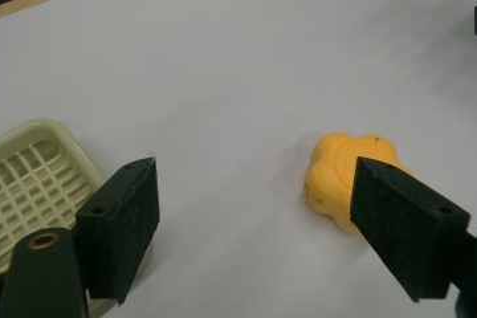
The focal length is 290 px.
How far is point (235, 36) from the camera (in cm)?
29.1
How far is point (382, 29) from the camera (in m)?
0.30
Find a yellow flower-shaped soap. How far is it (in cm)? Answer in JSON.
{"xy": [337, 151], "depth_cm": 17.4}
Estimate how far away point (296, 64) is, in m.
0.27
